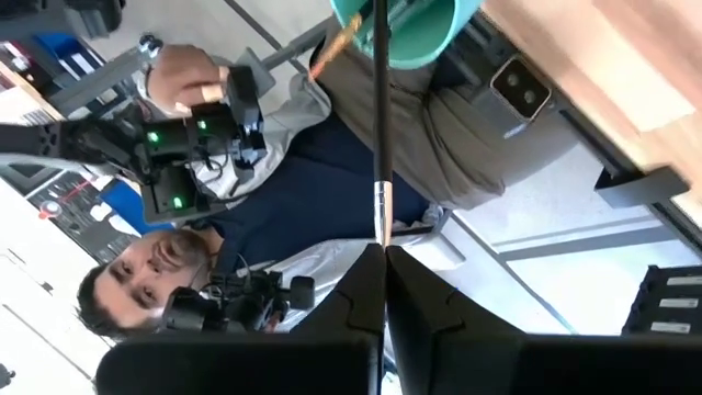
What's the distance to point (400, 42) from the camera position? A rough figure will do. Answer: ~20 centimeters
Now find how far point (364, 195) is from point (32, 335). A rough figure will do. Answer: ~368 centimeters
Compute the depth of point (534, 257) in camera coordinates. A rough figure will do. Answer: ~188 centimeters
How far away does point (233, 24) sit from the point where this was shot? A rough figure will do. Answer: ~204 centimeters
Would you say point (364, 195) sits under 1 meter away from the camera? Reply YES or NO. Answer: YES
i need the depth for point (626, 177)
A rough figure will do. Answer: ~30 centimeters
